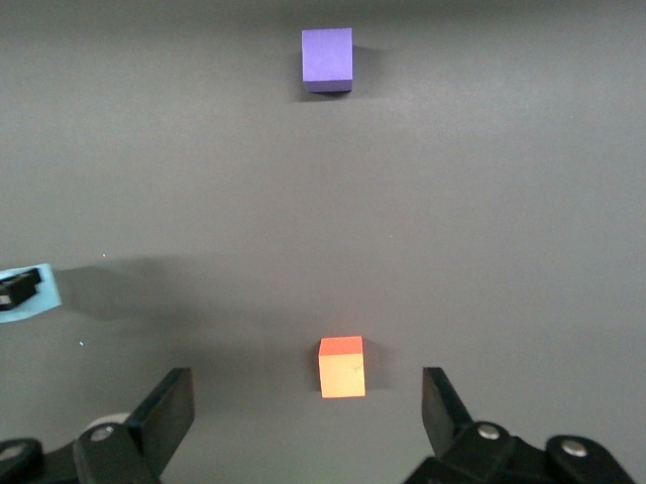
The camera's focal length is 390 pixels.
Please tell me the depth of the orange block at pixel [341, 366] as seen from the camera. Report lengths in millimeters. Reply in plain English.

Measured from the camera, the orange block at pixel [341, 366] is 530 mm away.

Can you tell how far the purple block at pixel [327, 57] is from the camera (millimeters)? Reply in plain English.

The distance between the lens and the purple block at pixel [327, 57] is 475 mm.

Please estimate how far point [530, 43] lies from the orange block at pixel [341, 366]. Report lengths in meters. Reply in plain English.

The distance separating point [530, 43] and the orange block at pixel [341, 366] is roughly 0.498 m.

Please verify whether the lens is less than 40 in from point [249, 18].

Yes.

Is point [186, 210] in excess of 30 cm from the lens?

Yes.

